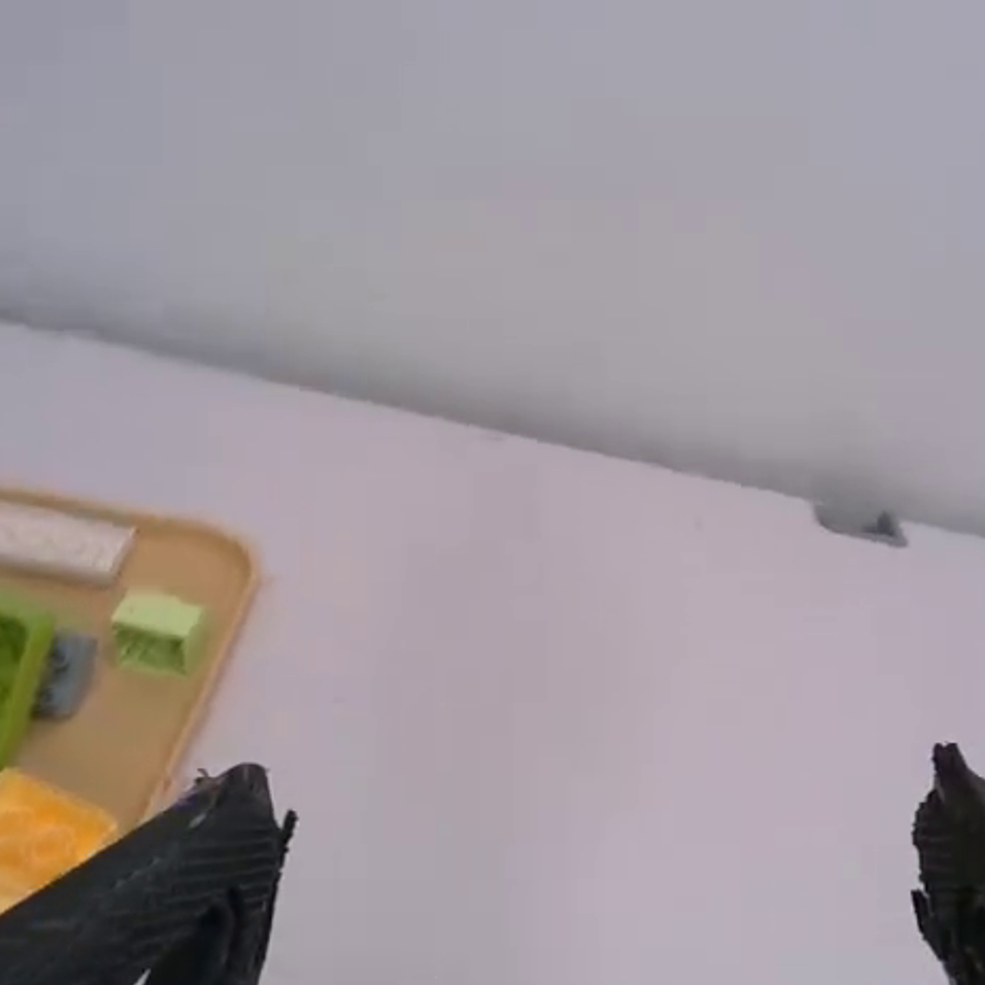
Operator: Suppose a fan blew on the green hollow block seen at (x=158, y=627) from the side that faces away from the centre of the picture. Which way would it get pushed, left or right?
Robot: right
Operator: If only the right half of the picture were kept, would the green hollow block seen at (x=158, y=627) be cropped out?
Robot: yes
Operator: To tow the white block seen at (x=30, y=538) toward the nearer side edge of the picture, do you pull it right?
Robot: no
